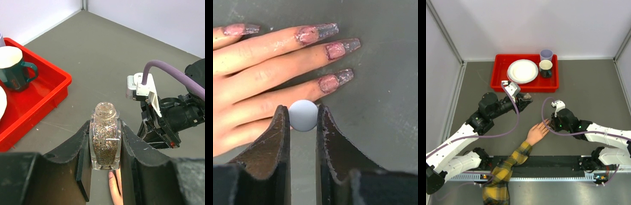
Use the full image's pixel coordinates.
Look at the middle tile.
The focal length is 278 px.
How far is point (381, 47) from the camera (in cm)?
18.2
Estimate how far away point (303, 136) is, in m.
0.196
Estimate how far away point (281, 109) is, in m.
0.138
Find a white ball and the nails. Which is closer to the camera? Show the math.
White ball: at (303, 117), depth ≈ 13.1 cm
Nails: at (335, 50), depth ≈ 17.5 cm
Comparison: 13.1 < 17.5
Closer to the camera: white ball
